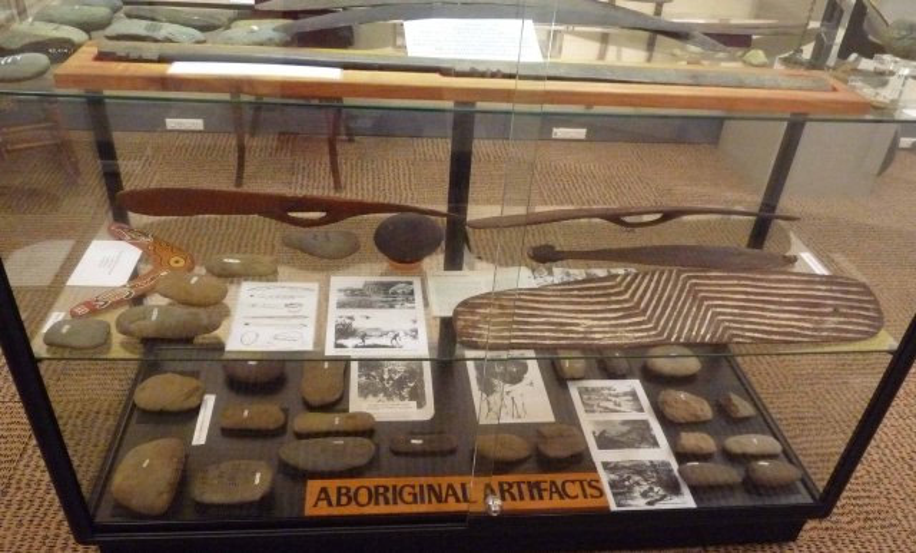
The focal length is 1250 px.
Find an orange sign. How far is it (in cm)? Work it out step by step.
Position in the image: (454, 493)
Opposite edges: (305, 499), (603, 490)
Apparent span = sqrt((603 - 305)**2 + (499 - 490)**2) = 298 px
True span ~ 66.6 cm
Depth = focal length * true span / apparent span = 1250 * 66.6 / 298 = 279.4 cm
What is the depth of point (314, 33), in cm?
246.0
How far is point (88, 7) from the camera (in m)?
2.461
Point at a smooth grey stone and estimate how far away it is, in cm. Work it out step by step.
Position in the image: (183, 16)
Opposite edges: (125, 12), (234, 19)
Apparent span = sqrt((234 - 125)**2 + (19 - 12)**2) = 109 px
True span ~ 21.7 cm
Depth = focal length * true span / apparent span = 1250 * 21.7 / 109 = 248.9 cm
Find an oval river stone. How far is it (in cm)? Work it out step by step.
Position in the image: (166, 321)
Opposite edges: (115, 321), (221, 323)
Apparent span = sqrt((221 - 115)**2 + (323 - 321)**2) = 106 px
True span ~ 21.3 cm
Depth = focal length * true span / apparent span = 1250 * 21.3 / 106 = 251.2 cm
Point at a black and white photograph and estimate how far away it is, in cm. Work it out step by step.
Position in the image: (375, 317)
Opposite edges: (328, 314), (425, 321)
Apparent span = sqrt((425 - 328)**2 + (321 - 314)**2) = 97 px
True span ~ 20.3 cm
Depth = focal length * true span / apparent span = 1250 * 20.3 / 97 = 261.6 cm
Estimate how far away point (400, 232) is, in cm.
262.8
